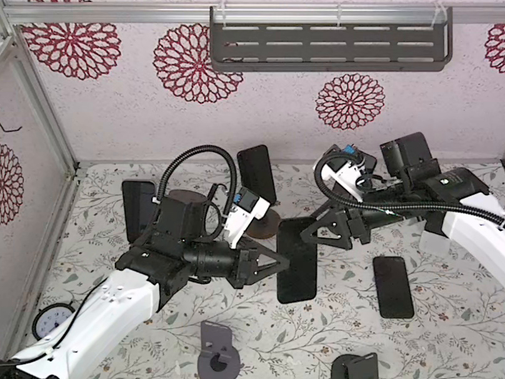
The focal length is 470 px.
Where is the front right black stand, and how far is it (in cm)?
(350, 369), 80.3 cm
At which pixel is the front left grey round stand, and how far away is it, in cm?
(219, 361), 84.6 cm
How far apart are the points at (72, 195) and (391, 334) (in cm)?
84.8
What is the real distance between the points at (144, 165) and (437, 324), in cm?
81.9
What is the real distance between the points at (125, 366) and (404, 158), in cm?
64.4
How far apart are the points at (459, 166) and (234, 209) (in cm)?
78.1
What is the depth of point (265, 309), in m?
0.972
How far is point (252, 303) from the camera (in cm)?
98.1
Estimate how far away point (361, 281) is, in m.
1.015
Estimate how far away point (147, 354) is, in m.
0.909
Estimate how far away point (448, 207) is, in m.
0.582
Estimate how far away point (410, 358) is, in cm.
90.4
